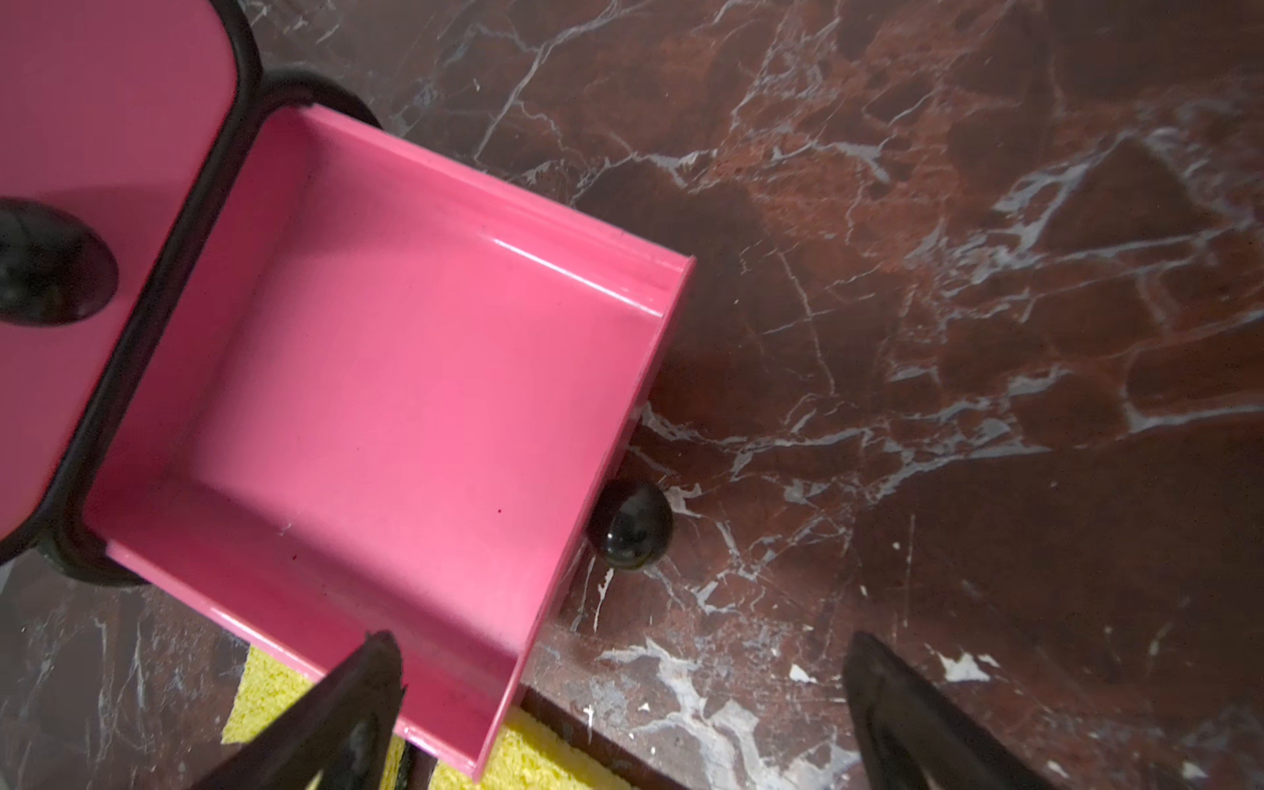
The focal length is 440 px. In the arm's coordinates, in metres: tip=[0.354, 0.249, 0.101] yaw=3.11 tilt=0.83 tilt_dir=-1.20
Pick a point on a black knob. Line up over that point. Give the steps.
Black knob: at (629, 525)
Spot straight below the gripper: (711, 599)
Gap right in the picture ≈ -0.018 m
Gap up in the picture ≈ 0.025 m
Picture right, in the arm's axes = (cos(yaw), sin(yaw)) = (cos(3.11), sin(3.11)) = (-1.000, 0.032)
Picture up, in the arm's axes = (-sin(yaw), cos(yaw)) = (-0.032, -1.000)
Move = gap right × picture right + gap up × picture up = -0.018 × (-1.000, 0.032) + 0.025 × (-0.032, -1.000) = (0.017, -0.026) m
Target = tip + move = (0.354, 0.249) + (0.017, -0.026) = (0.371, 0.223) m
Length of the move = √(0.017² + (-0.026)²) = 0.031 m
Lined up before the move (within 0.02 m)? 0.031 ≥ 0.02, so no
